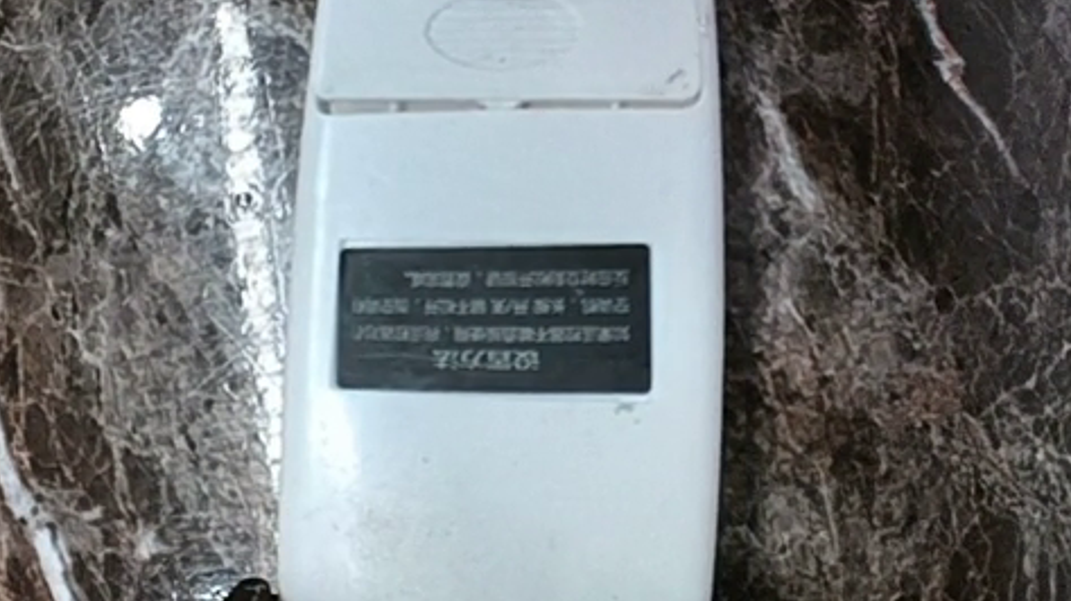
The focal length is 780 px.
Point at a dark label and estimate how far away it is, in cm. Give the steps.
Pixel: (432, 317)
Edges: (337, 319), (649, 319)
Span in pixels = 649 - 337 = 312 px
Actual span ≈ 3.7 cm
Distance from the camera = focal length × actual span / span in pixels = 780 × 3.7 / 312 = 9.2 cm
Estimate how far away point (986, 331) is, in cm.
9.7
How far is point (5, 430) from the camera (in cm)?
11.4
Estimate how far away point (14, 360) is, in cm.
11.6
